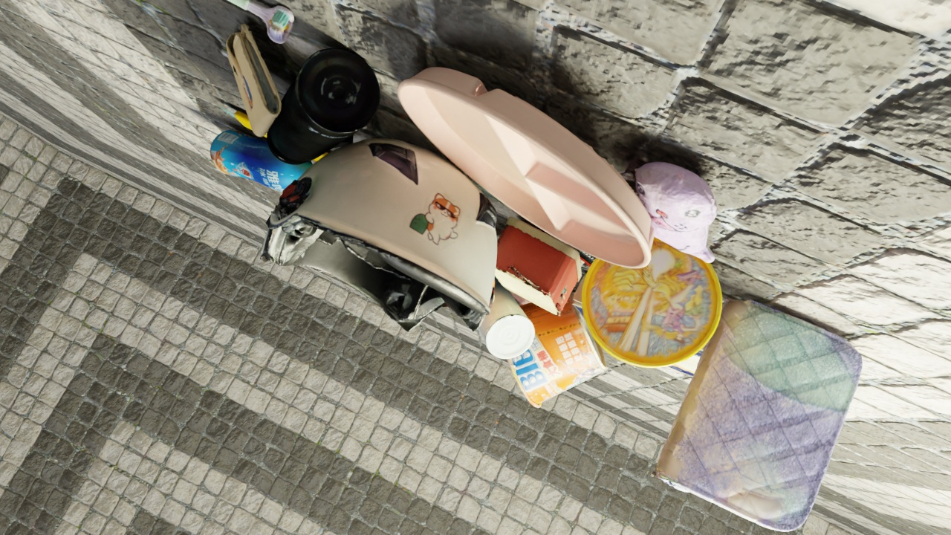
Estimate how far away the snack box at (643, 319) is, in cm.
87.2
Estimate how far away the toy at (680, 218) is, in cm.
49.6
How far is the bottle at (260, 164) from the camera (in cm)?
94.4
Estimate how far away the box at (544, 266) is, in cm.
77.5
